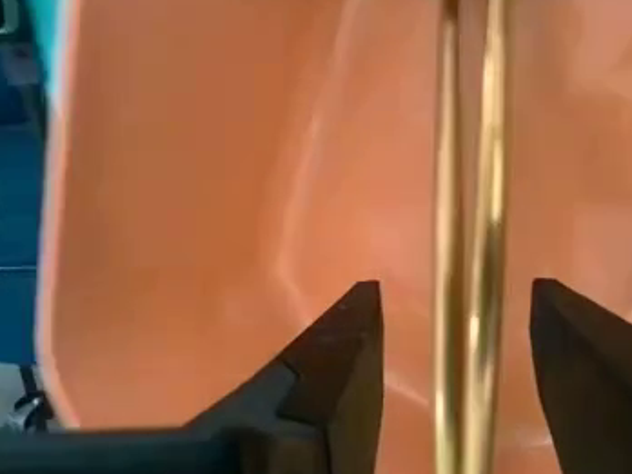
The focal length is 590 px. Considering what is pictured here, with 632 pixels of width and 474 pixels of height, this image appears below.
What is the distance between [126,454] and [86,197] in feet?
0.410

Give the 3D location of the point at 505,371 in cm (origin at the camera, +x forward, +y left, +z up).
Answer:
(17.5, -5.8, -4.1)

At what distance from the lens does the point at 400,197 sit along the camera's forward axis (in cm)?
18.1

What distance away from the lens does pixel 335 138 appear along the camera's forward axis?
190mm

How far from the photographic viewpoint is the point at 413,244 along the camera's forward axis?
0.183 metres

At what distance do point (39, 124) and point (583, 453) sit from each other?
0.274 meters

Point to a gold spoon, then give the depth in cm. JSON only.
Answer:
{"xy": [467, 162], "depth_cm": 15.4}

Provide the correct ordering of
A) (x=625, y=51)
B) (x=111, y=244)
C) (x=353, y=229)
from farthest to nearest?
(x=353, y=229) → (x=111, y=244) → (x=625, y=51)

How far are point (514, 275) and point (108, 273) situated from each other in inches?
4.45

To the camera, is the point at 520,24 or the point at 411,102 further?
the point at 411,102

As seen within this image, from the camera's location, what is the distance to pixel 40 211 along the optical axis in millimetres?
485

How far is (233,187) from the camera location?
0.190 metres

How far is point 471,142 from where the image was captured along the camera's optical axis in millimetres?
154

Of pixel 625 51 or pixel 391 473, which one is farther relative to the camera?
pixel 391 473

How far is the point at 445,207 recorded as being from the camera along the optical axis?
0.494 feet

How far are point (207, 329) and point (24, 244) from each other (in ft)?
1.146

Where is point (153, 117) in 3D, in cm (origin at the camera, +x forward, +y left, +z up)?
(15.6, 4.1, 3.1)

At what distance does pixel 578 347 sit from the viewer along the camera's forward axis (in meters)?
0.079
